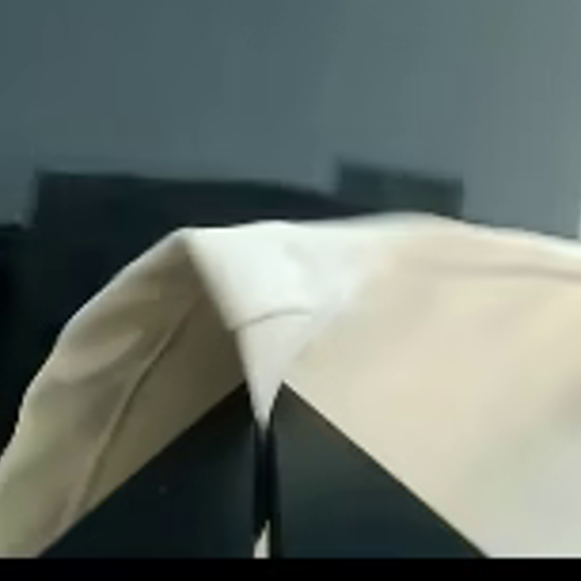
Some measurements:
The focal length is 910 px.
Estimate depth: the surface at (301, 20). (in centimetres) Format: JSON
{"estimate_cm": 22.3}
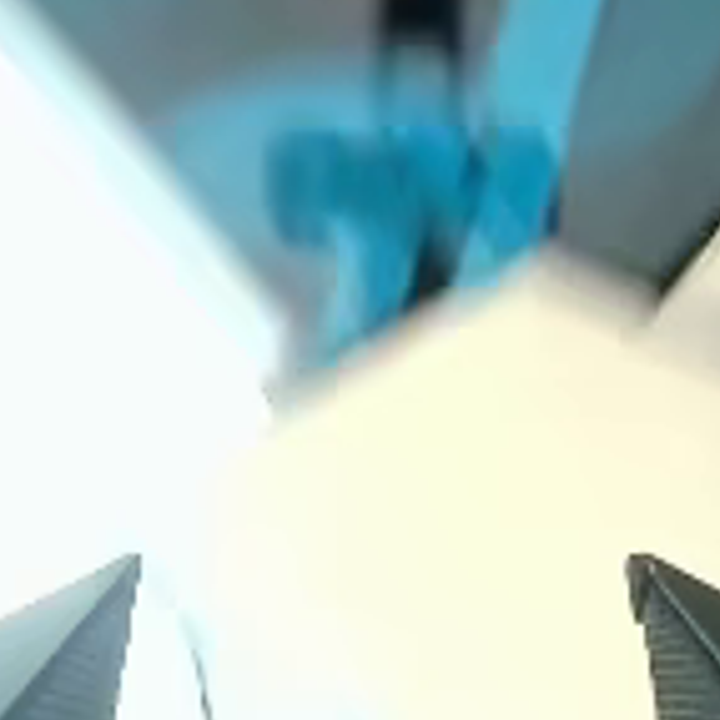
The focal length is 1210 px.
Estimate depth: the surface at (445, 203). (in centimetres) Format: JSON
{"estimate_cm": 33.3}
